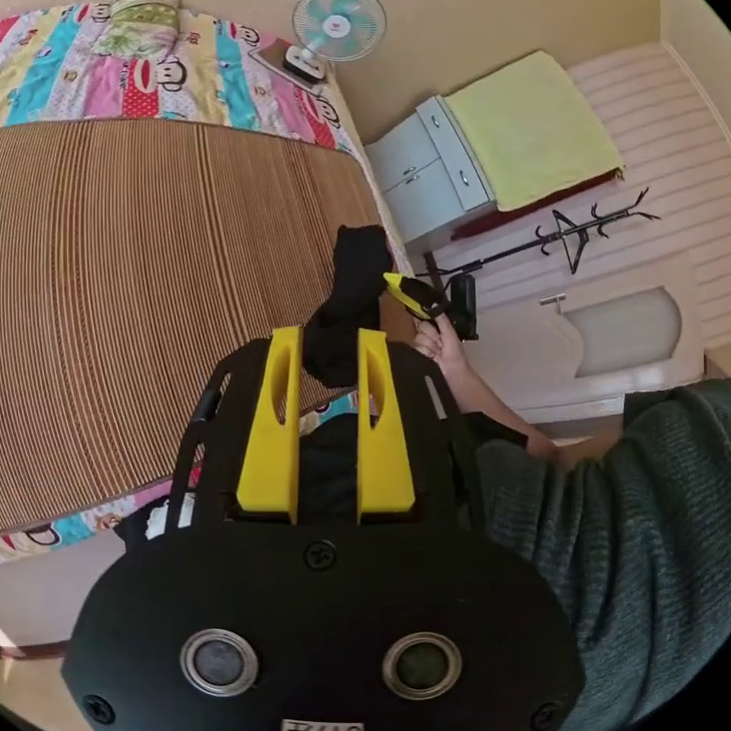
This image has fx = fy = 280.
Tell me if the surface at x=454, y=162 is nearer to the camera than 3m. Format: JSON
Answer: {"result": true}
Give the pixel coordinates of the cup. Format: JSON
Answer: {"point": null}
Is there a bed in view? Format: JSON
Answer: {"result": true}
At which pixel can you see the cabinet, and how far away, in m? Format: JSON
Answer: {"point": [419, 172], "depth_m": 1.84}
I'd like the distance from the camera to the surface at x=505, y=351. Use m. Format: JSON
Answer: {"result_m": 2.45}
